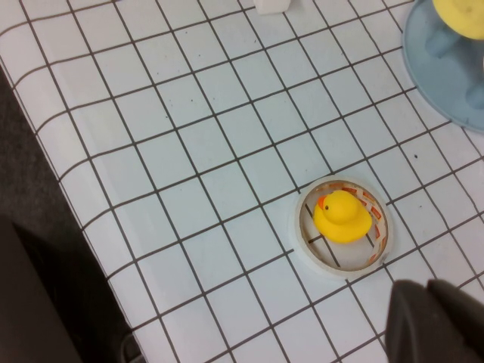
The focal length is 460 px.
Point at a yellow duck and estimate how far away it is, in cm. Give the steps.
Position in the image: (342, 218)
Edge pixels: (324, 196), (356, 239)
Span in the image = √((356 - 324)² + (239 - 196)²) = 54 px
Actual span ≈ 4.9 cm
Distance from the camera = focal length × actual span / span in the image = 460 × 4.9 / 54 = 41.7 cm
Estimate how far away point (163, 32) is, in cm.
44.8
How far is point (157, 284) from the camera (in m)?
0.376
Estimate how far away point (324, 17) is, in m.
0.494
